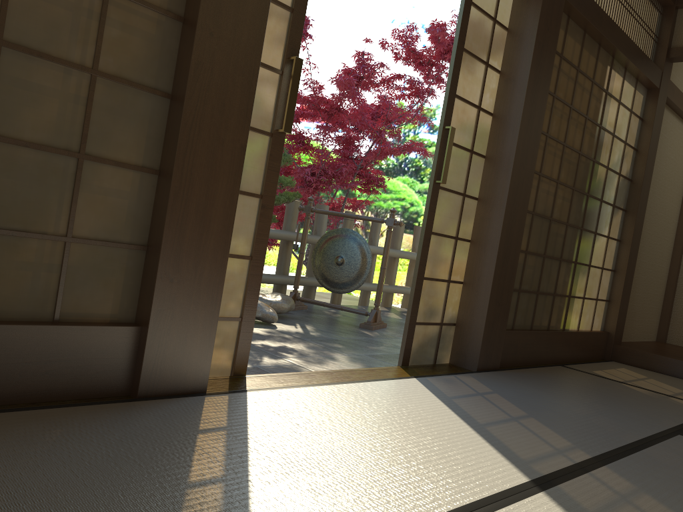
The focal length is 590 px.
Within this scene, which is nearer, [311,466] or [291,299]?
[311,466]

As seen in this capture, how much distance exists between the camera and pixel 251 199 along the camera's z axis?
2.34 m

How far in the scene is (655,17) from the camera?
4710 millimetres

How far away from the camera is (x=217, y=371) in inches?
92.3

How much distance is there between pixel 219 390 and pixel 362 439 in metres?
0.60

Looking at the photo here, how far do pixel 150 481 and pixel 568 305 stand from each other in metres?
3.64

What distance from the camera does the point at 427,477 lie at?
1.63m

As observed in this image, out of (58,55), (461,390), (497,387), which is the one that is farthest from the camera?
(497,387)

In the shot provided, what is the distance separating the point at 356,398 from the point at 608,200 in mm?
3165

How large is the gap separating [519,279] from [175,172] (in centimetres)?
253

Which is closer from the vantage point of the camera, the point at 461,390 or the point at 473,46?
the point at 461,390

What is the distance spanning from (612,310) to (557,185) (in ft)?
4.96

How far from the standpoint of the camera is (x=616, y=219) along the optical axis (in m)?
4.73

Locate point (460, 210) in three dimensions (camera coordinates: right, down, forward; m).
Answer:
(0.68, -0.26, 3.37)

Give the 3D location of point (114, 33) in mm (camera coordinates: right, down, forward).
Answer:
(-680, -666, 1772)

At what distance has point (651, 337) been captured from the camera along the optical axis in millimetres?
5730

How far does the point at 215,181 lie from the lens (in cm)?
198

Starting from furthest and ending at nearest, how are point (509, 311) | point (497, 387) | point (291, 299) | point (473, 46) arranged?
point (291, 299) > point (509, 311) > point (473, 46) > point (497, 387)

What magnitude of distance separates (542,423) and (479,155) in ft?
5.27

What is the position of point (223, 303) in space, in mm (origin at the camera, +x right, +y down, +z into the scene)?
(-464, 187, 2318)

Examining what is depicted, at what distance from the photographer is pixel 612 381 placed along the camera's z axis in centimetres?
379

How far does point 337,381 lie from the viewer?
2593 mm
